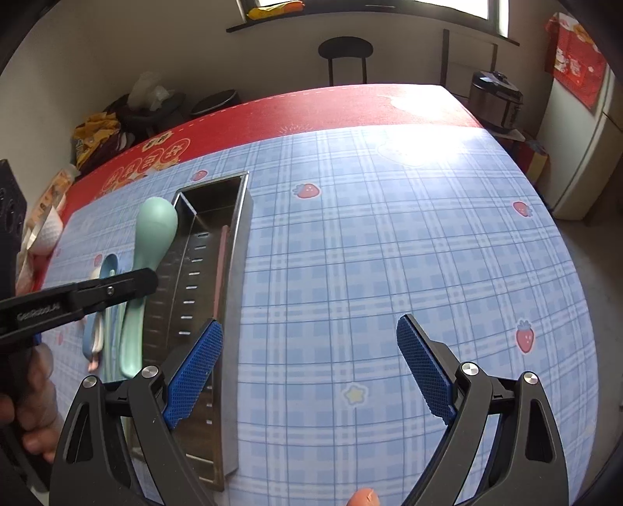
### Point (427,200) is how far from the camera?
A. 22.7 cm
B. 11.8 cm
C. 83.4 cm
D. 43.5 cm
A. 22.7 cm

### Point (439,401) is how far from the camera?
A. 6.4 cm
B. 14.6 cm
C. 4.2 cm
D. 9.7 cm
A. 6.4 cm

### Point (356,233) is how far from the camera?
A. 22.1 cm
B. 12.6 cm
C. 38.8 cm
A. 22.1 cm

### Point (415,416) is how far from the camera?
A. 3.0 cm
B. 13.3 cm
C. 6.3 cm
B. 13.3 cm

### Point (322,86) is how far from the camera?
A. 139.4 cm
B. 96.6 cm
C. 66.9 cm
B. 96.6 cm

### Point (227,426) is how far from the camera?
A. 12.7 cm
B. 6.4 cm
A. 12.7 cm

